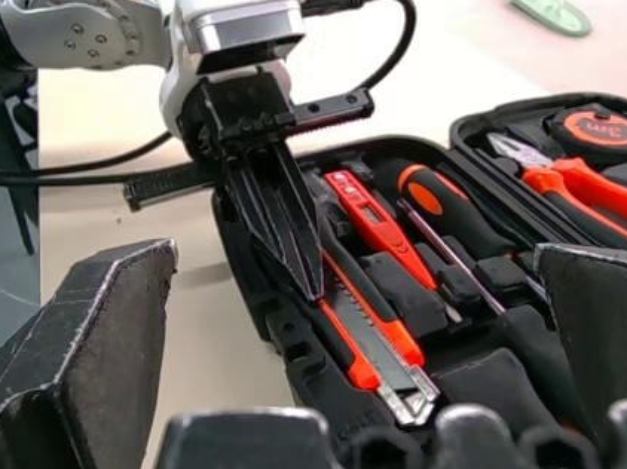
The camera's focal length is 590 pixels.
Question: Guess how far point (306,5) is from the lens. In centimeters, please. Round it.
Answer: 25 cm

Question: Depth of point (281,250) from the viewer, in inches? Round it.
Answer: 10 in

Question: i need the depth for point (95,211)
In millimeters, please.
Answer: 358 mm

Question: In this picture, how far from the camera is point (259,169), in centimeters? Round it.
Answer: 26 cm

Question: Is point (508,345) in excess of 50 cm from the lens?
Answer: no

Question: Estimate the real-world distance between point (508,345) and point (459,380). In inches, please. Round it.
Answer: 1 in

